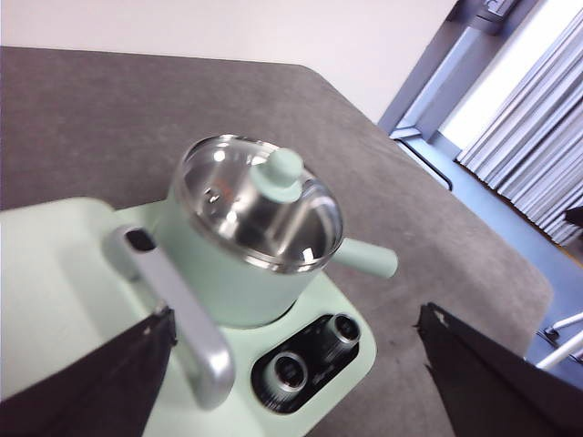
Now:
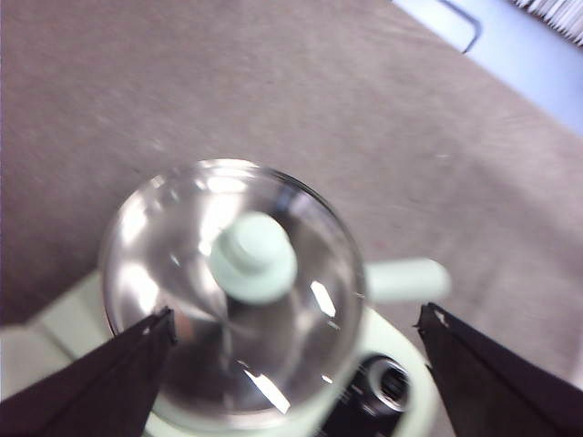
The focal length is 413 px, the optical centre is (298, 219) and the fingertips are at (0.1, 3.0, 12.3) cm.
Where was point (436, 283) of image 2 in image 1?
[388, 264]
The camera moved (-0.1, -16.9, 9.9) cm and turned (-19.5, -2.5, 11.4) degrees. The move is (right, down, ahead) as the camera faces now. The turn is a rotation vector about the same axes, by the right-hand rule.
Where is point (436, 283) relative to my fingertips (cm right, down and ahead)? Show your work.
Match in image 1: (388, 264)
Lens distortion: small
Without the rotation = (388, 264) rotated by (19.5, 2.5, -11.4) degrees = (403, 100)
Parallax in y = 100 - 283 = -183 px
Pixels from centre = 100 - 219 = -119 px
Depth = (focal length * move down - pixels from centre * move ahead) / parallax = (413 * (-16.9) - (-119) * 9.9) / (-183) = (-6979.7 - (-1178.1)) / (-183) = -5801.6 / (-183) = 31.7 cm
Right of the camera = (x - centre x) * depth / focal length = (436 - 298) * 31.7 / 413 = 10.6 cm
Down from the camera = (y - centre y) * depth / focal length = (283 - 219) * 31.7 / 413 = 4.9 cm
Offset = (right, down, depth) - fingertips = (10.6, 4.9, 31.7) - (0.1, 3.0, 12.3) = (10.5, 1.9, 19.4) cm
Between the fingers? no
